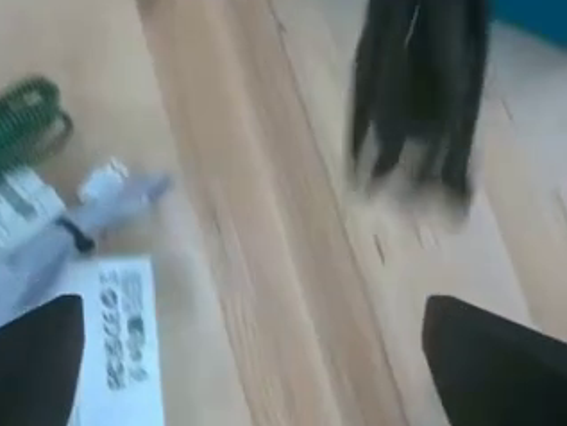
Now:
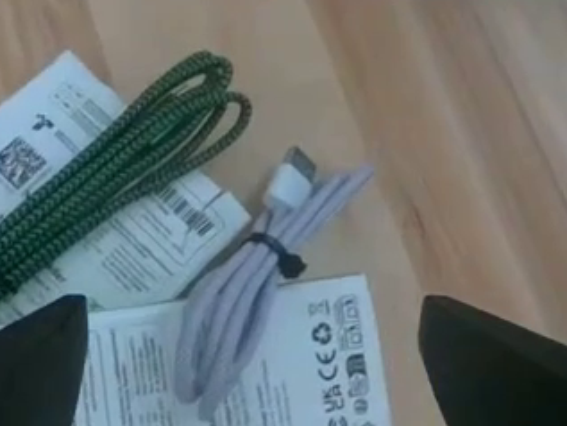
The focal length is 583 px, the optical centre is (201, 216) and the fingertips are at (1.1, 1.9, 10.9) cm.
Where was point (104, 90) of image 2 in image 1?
out of view
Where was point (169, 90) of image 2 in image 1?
[6, 104]
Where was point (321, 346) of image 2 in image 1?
[107, 308]
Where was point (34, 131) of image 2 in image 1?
out of view
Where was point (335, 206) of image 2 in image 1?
[134, 203]
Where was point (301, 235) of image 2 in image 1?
[97, 224]
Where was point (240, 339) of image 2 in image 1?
[37, 299]
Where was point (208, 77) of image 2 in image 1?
[42, 96]
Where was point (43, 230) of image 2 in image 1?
out of view
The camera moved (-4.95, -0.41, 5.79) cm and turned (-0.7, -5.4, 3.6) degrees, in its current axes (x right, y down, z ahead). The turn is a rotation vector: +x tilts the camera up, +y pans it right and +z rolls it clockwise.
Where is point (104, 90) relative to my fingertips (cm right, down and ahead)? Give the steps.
In image 1: out of view, so can't triangulate
Depth ≈ 19.4 cm
Right of the camera = (x - centre x) * depth / focal length = (104 - 201) * 19.4 / 583 = -3.2 cm
Down from the camera = (y - centre y) * depth / focal length = (90 - 216) * 19.4 / 583 = -4.2 cm
Offset = (right, down, depth) - fingertips = (-3.2, -4.2, 19.4) - (1.1, 1.9, 10.9) = (-4.3, -6.1, 8.5) cm
Between the fingers? no
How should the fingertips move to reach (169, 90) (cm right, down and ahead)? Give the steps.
In image 1: (6, 104)
Lens distortion: small
With the camera's turn undone = (6, 104) rotated by (0.7, 5.4, -3.6) degrees = (58, 110)
Disparity in x = 58 - 169 = -111 px
Pixels from centre = 58 - 201 = -143 px
Depth = (focal length * move right - pixels from centre * move ahead) / disparity = (583 * (-4.95) - (-143) * 5.79) / (-111) = (-2885.85 - (-827.97)) / (-111) = -2057.88 / (-111) = 18.5 cm
Right of the camera = (x - centre x) * depth / focal length = (169 - 201) * 18.5 / 583 = -1.0 cm
Down from the camera = (y - centre y) * depth / focal length = (90 - 216) * 18.5 / 583 = -4.0 cm
Offset = (right, down, depth) - fingertips = (-1.0, -4.0, 18.5) - (1.1, 1.9, 10.9) = (-2.1, -5.9, 7.6) cm
Between the fingers? no
